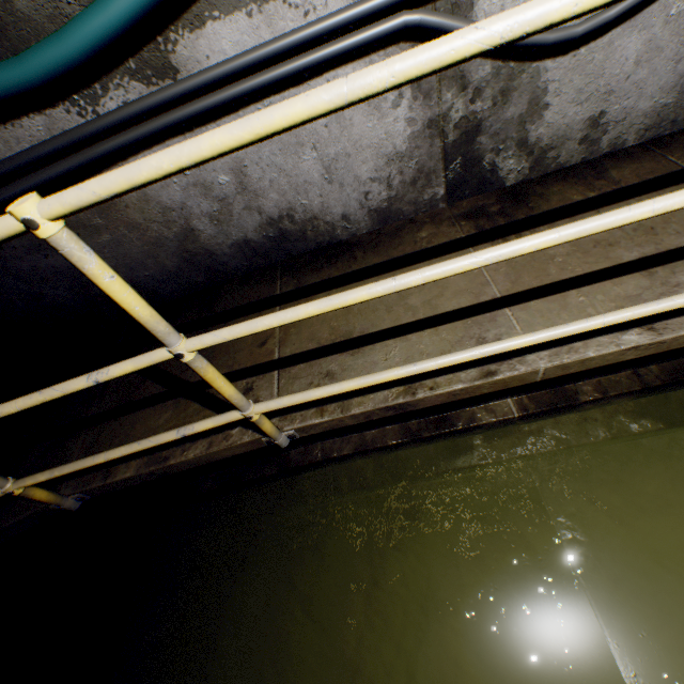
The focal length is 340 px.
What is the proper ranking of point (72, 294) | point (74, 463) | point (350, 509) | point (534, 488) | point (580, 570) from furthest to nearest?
point (72, 294)
point (350, 509)
point (534, 488)
point (580, 570)
point (74, 463)

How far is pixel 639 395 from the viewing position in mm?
2033

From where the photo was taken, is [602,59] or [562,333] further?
[602,59]

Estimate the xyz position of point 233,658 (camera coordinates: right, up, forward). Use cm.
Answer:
(-63, -185, 199)

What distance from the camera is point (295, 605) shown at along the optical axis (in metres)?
2.06

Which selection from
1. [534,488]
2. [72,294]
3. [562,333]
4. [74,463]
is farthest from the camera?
[72,294]

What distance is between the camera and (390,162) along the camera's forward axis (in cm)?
211

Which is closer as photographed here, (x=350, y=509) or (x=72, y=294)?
(x=350, y=509)

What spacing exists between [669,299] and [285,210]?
2.00 metres

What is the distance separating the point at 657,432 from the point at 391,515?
5.42ft

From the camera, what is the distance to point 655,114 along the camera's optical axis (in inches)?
81.1

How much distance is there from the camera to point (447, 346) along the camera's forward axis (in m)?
1.68

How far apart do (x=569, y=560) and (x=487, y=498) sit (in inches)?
18.4

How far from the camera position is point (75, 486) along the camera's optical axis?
6.02 feet

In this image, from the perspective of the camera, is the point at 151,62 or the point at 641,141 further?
the point at 641,141

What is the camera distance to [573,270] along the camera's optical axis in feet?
5.69

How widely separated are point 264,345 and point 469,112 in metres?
1.79

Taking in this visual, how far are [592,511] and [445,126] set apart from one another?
2.35 meters

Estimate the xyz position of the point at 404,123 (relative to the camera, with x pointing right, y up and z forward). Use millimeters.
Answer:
(357, 1249, 1954)

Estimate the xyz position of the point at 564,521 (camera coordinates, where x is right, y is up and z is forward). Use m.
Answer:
(1.26, -1.01, 1.93)

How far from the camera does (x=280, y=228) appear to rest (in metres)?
2.37

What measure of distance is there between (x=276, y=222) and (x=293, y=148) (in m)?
0.50

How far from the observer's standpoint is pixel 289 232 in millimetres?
2404
